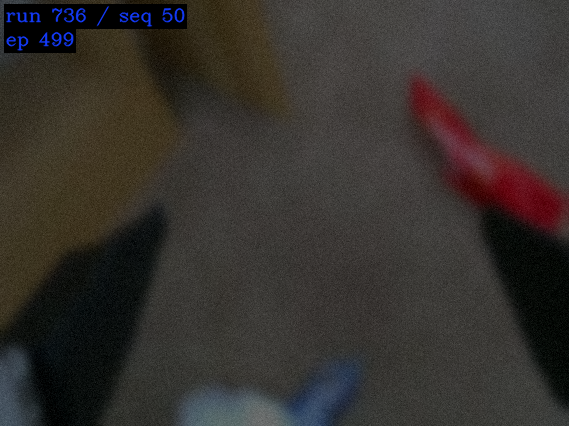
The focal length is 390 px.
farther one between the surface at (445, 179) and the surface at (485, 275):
The surface at (445, 179).
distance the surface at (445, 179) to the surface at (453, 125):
4.8cm.
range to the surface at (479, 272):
39.4cm.
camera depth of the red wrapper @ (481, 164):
41.2cm.
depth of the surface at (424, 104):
47.0cm.
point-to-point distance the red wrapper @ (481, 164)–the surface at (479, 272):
8.8cm.
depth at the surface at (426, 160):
47.0cm.
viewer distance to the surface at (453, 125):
44.3cm.
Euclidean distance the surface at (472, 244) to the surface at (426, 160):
10.0cm.
